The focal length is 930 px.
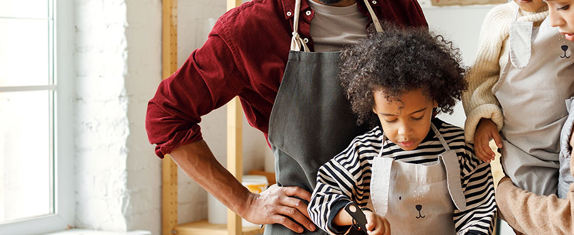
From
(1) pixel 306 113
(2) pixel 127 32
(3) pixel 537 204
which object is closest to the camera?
(3) pixel 537 204

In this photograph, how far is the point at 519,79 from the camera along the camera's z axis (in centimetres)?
178

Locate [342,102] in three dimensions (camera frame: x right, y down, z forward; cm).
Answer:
(11, -3, 187)

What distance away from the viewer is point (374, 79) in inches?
66.0

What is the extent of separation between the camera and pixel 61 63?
3277mm

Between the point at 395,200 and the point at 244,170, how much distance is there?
1952 millimetres

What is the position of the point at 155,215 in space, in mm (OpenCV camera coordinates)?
(-467, 347, 3359)

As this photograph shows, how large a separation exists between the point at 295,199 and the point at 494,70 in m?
0.48

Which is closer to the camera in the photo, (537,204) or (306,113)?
(537,204)

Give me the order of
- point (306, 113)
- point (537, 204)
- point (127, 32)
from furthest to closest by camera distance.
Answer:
point (127, 32) → point (306, 113) → point (537, 204)

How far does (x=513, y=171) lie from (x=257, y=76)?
55cm

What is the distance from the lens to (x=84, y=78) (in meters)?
3.31

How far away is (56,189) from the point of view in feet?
10.8

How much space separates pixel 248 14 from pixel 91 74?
151 cm

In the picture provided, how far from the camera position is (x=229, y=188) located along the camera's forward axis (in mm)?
2032

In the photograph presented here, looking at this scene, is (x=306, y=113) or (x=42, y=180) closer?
(x=306, y=113)

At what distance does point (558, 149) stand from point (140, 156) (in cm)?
185

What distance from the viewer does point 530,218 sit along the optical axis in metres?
1.56

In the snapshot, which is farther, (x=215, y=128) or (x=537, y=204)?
(x=215, y=128)

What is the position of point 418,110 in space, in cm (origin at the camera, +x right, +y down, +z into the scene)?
(24, -1, 171)

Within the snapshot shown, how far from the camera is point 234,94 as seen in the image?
1.96 metres

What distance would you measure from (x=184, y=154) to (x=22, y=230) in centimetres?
132

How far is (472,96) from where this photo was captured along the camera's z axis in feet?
6.09
